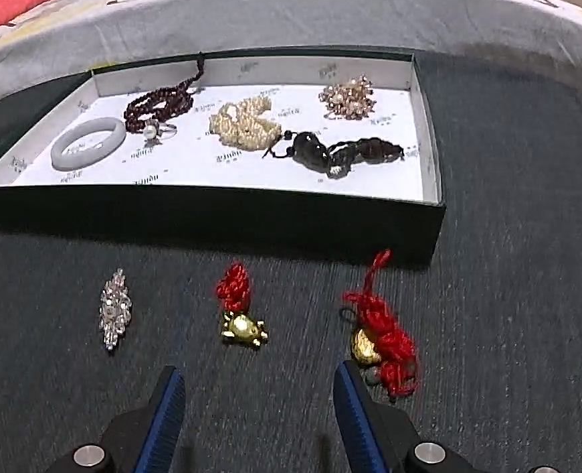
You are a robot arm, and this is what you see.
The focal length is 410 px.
The spot at x=524, y=58 is how far from the camera? -> 43.3 centimetres
Need to know the nearer one: the spot at x=297, y=97 or the spot at x=143, y=14. -> The spot at x=297, y=97
What is the distance between the camera and the spot at x=470, y=28? -> 43.3 centimetres
How far away does the spot at x=117, y=121 sit from the point where this was shot? -> 31.9 centimetres
